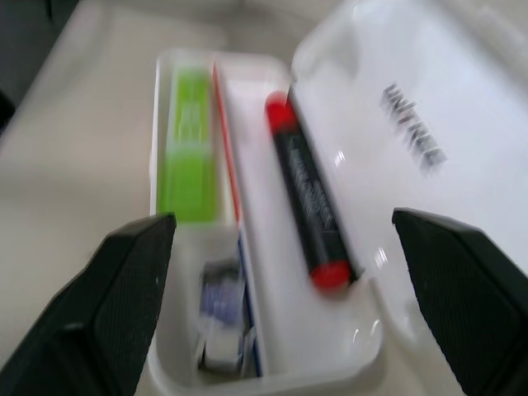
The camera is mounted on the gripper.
Q: Which side of the image would the lid at x=415, y=115 move toward on its way to the green marker at x=187, y=186, the left or the right?
A) right
B) left
A: B)
Q: In the robot's view, is the green marker at x=187, y=186 wider than 4 cm?
A) Yes
B) No
A: B)
Q: Compared to the green marker at x=187, y=186, is the lid at x=415, y=115 down or up on screen?
A) up
B) down
A: A)
